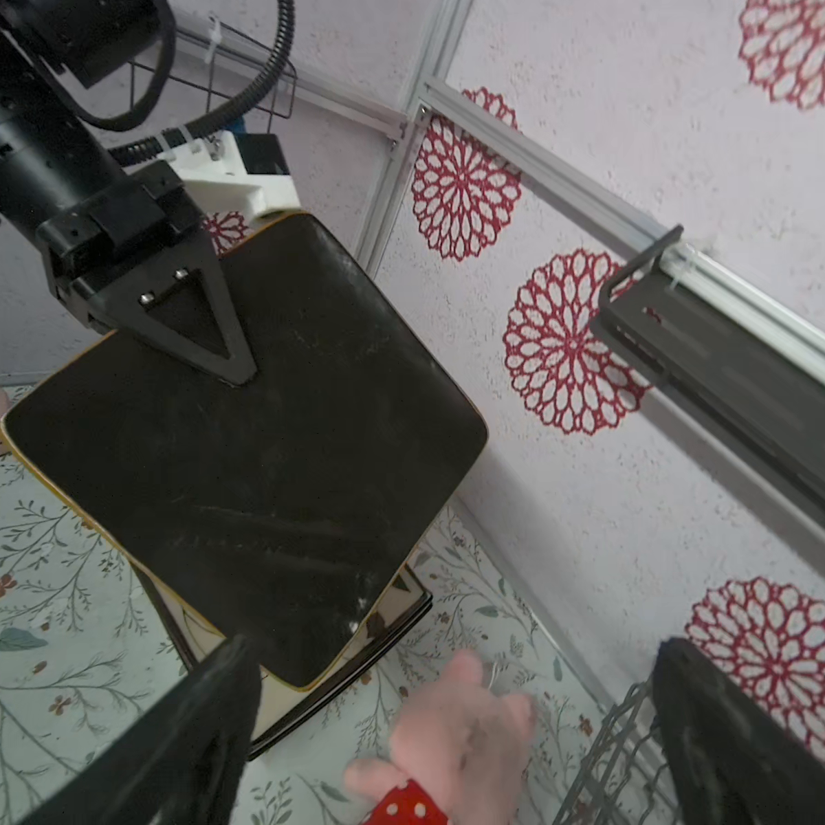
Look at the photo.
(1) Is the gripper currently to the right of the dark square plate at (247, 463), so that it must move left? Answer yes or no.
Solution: Yes
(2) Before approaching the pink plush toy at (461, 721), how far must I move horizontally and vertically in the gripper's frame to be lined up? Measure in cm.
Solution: The sideways and vertical offset from the gripper's axis to the pink plush toy at (461, 721) is 0.5 cm to the right and 29.1 cm down.
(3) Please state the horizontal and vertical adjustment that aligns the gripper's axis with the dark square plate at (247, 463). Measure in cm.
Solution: Move the gripper 11.8 cm to the left and 6.1 cm down.
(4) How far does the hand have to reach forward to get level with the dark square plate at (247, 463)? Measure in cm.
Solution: Estimated 16.0 cm.
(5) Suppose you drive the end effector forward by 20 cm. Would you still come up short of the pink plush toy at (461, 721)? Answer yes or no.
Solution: No
